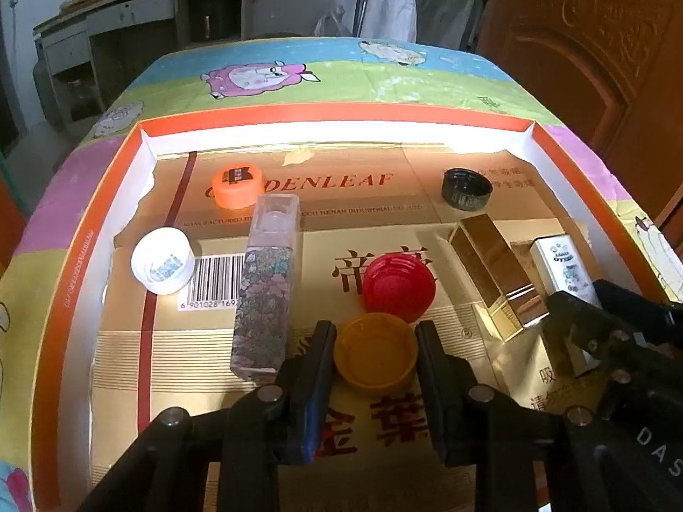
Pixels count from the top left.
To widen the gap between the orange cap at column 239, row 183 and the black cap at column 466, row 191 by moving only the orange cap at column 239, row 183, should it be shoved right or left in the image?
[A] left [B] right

A

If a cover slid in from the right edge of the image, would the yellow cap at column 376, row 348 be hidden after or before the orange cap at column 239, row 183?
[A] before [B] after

A

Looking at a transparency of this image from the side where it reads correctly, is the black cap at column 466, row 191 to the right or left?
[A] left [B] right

B

